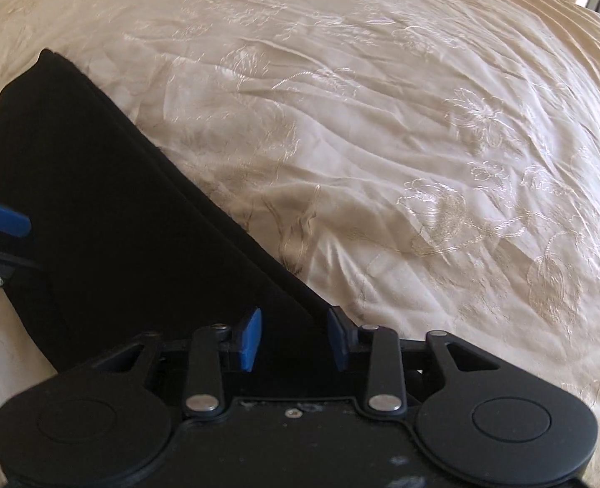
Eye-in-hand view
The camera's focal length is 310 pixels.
- i need the depth for the spot at pixel (x=134, y=322)
Report lengths in millimeters. Just the number.
= 154
- Camera distance of the embroidered cream bedspread near (x=412, y=130), in millimeters? Just the number.
= 225
